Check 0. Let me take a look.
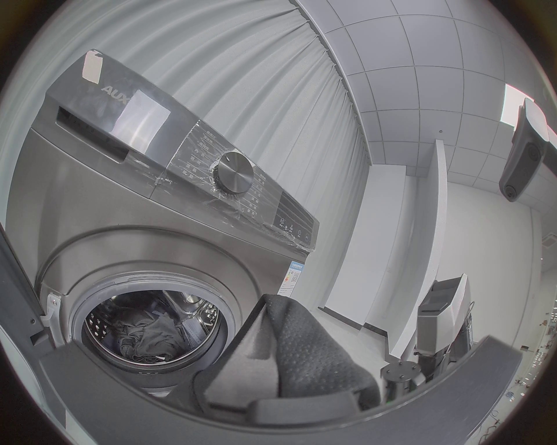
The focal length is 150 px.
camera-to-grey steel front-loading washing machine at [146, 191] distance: 0.131m
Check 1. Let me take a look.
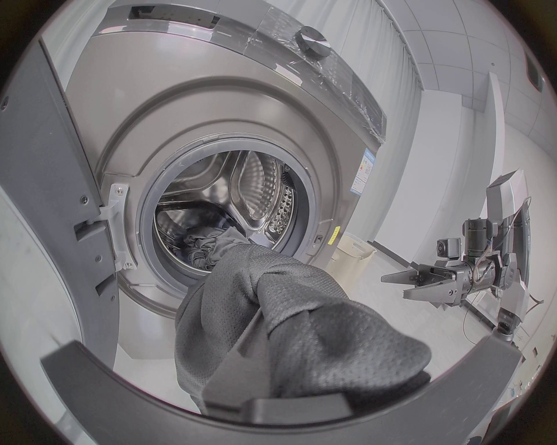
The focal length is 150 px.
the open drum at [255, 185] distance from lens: 0.553m
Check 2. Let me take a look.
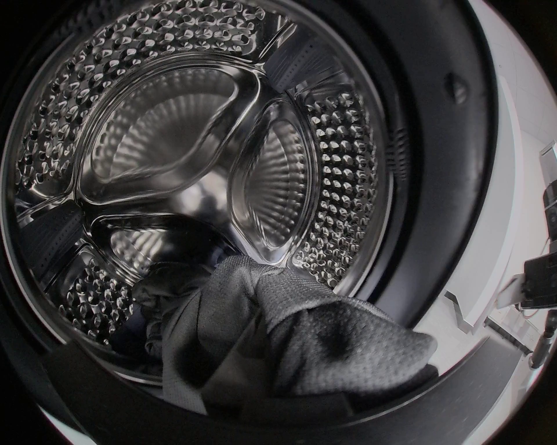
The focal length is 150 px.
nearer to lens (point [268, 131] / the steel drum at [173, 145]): The steel drum at [173, 145]
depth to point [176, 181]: 0.204m
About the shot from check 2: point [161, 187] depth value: 0.196m
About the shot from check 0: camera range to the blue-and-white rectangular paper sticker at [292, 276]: 0.367m
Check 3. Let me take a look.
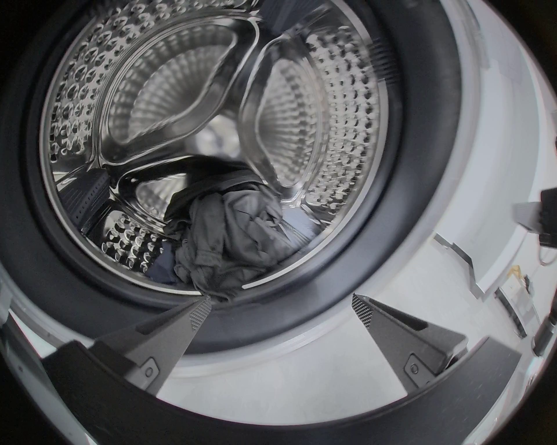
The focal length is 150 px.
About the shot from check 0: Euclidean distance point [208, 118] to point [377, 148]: 2.754m
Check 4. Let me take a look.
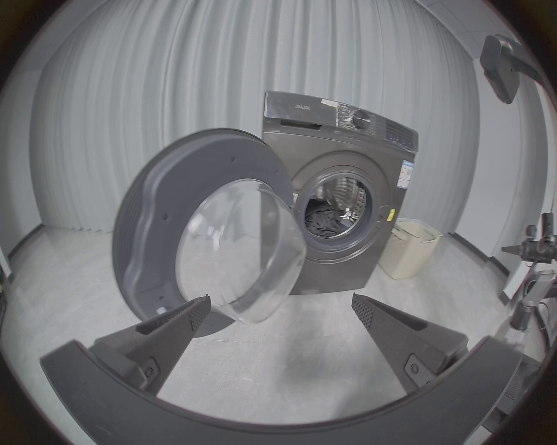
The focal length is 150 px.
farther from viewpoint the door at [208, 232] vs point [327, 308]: Point [327, 308]
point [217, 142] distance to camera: 0.183m
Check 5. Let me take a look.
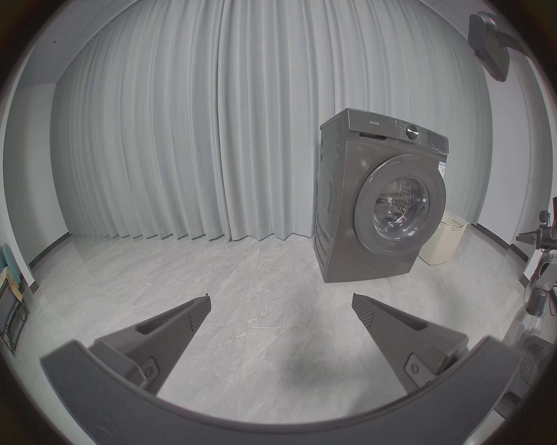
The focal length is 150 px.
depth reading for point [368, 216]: 0.558m
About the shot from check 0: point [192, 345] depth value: 0.329m
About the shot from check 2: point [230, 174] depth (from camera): 0.243m
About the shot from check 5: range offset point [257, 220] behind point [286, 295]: 0.406m
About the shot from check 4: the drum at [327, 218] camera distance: 0.705m
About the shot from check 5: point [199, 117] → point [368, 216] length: 1.163m
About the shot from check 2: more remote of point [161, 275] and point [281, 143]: Point [281, 143]
